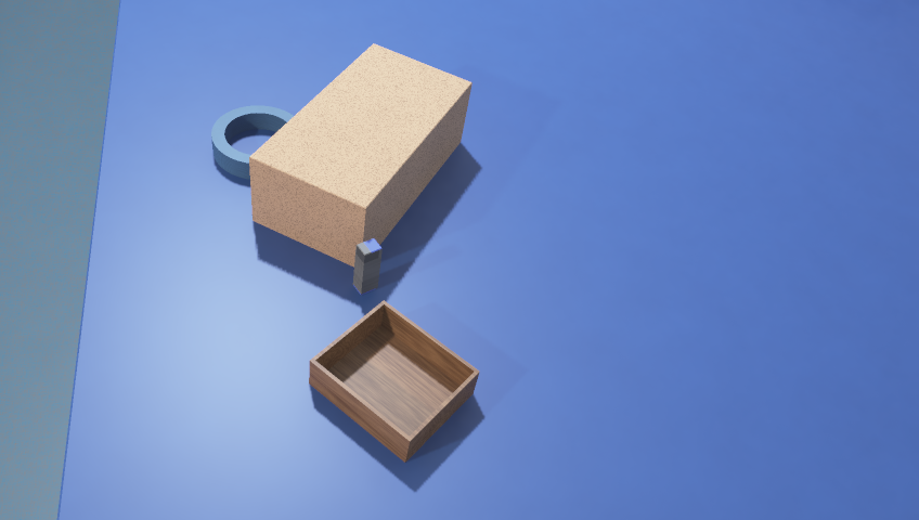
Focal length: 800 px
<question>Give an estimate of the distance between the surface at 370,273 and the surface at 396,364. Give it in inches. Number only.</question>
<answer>3.8</answer>
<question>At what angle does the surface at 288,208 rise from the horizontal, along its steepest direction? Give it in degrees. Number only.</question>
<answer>90</answer>
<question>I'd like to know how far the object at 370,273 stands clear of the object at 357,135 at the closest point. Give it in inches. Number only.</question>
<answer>0.5</answer>
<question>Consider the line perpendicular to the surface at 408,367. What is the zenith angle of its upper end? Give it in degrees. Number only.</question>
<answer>0</answer>
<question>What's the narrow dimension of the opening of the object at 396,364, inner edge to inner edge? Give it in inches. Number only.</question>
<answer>3.5</answer>
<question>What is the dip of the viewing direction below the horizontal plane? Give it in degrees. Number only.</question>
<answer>47</answer>
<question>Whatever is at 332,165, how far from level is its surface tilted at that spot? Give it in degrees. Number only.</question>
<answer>0</answer>
